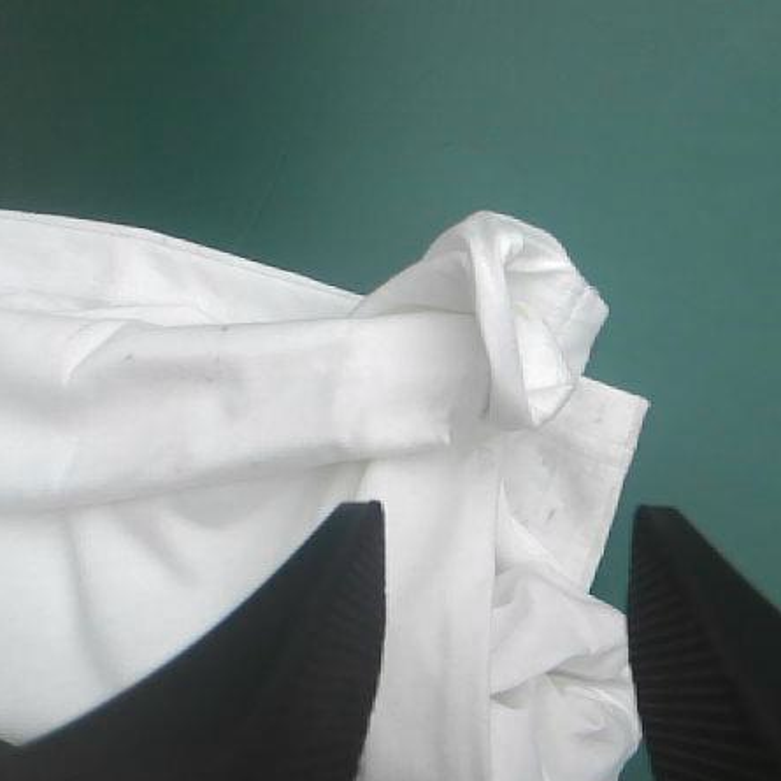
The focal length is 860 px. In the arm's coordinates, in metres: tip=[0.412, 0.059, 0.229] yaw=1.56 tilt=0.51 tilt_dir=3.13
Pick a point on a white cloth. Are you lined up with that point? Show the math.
White cloth: pixel (162, 404)
Where the gripper would land: (500, 514)
Gap right in the picture ≈ -0.098 m
Gap up in the picture ≈ 0.031 m
Picture right, in the arm's axes = (cos(yaw), sin(yaw)) = (cos(1.56), sin(1.56)) = (0.011, 1.000)
Picture up, in the arm's axes = (-sin(yaw), cos(yaw)) = (-1.000, 0.011)
Move = gap right * picture right + gap up * picture up = -0.098 * (0.011, 1.000) + 0.031 * (-1.000, 0.011) = (-0.032, -0.098) m
Target = tip + move = (0.412, 0.059) + (-0.032, -0.098) = (0.380, -0.039) m
Distance to move = sqrt((-0.032)^2 + (-0.098)^2) = 0.103 m
Lined up (within 0.02 m)? 0.103 >= 0.02, so no
